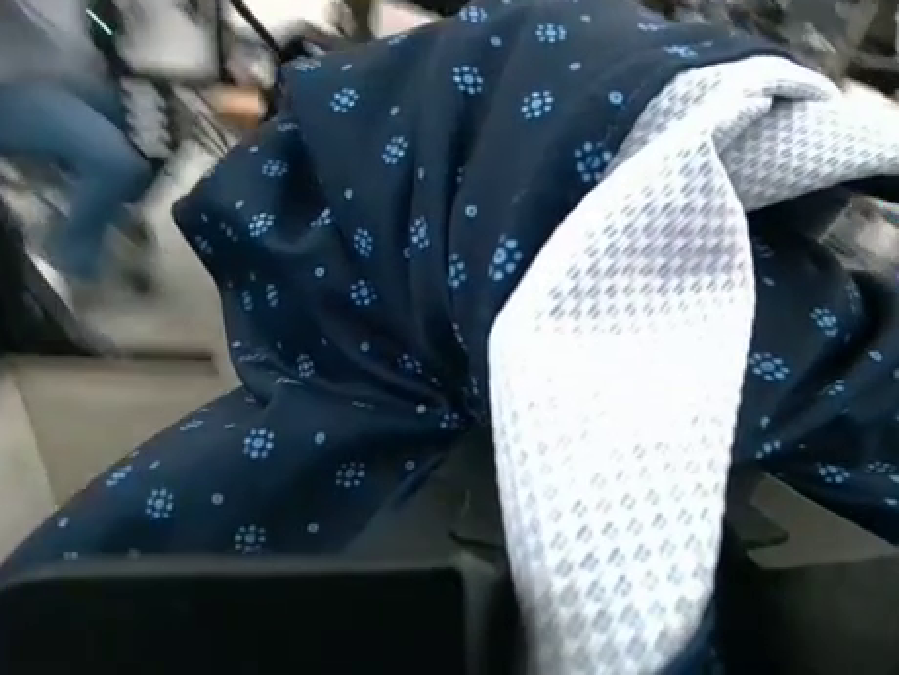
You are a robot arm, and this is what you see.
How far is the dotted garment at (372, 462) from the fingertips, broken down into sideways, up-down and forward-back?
left: 3.3 cm, then down: 0.6 cm, then forward: 0.1 cm
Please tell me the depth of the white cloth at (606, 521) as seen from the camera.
approx. 6.6 cm
